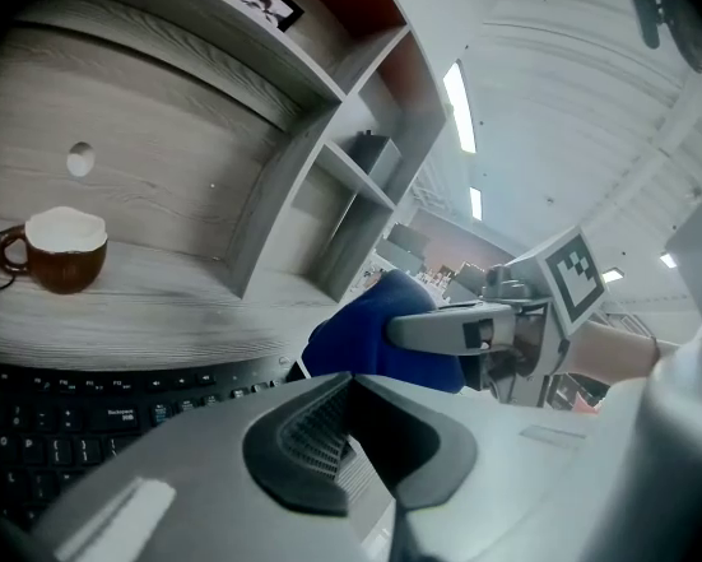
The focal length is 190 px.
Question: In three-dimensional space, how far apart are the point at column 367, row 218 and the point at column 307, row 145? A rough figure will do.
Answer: About 267 mm apart.

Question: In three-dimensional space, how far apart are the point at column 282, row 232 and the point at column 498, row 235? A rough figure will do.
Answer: About 5759 mm apart.

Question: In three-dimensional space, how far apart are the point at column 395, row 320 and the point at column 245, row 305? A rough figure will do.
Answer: About 243 mm apart.

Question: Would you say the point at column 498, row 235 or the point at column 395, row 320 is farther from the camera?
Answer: The point at column 498, row 235 is farther.

